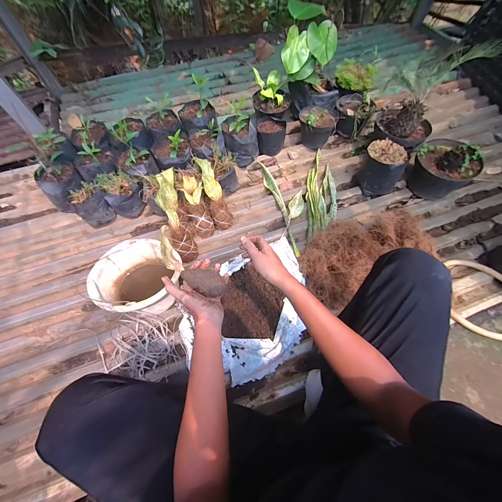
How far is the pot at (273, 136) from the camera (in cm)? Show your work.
Endpoints: (271, 117), (271, 156)
Physical size ≈ 18.5 cm
Size in the image = 156 − 117 = 39 px
Focal length ≈ 240 px
Distance from the camera = focal length × physical size ÷ size in the image = 240 × 18.5 ÷ 39 = 113.8 cm
